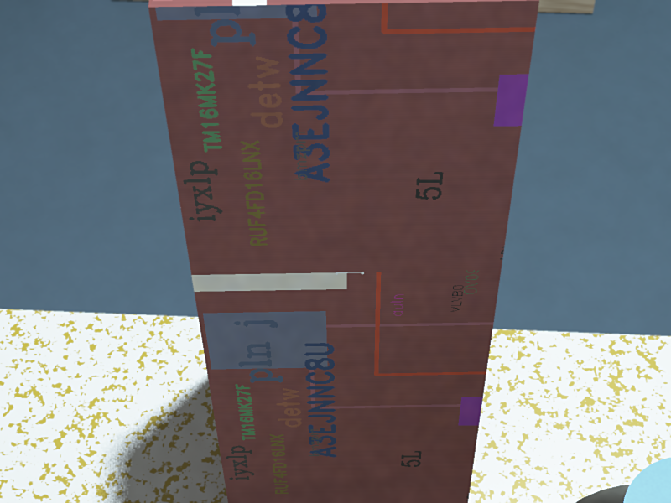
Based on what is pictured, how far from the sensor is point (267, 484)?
34.8 centimetres

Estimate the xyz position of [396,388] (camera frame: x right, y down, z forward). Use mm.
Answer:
(15, 35, 312)

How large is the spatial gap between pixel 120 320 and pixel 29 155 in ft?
4.728

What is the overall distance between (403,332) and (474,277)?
1.00 inches

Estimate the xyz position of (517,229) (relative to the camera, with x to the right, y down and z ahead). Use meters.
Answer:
(0.251, -0.031, 1.708)

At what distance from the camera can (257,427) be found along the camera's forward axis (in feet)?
1.068

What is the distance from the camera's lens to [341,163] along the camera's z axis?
0.819 ft

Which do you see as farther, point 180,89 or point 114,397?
point 114,397

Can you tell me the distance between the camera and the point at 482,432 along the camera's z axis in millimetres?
399

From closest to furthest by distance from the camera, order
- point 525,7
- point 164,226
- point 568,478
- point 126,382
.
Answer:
point 525,7, point 568,478, point 126,382, point 164,226

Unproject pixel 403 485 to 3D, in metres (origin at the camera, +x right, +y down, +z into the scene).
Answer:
(0.019, 0.066, 0.350)

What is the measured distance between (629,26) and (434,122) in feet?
6.004

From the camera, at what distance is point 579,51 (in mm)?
1945

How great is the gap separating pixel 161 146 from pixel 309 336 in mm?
1556

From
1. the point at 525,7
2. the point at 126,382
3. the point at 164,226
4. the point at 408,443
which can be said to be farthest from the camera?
the point at 164,226

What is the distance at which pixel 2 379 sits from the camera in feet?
1.360

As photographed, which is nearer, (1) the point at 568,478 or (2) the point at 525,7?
(2) the point at 525,7

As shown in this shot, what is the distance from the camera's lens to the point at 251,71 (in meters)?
0.231

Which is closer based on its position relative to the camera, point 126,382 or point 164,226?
point 126,382

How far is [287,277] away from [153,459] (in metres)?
0.139

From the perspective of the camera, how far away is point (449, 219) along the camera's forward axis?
263 mm

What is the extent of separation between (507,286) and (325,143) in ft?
4.655

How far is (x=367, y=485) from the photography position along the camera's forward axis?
349 millimetres
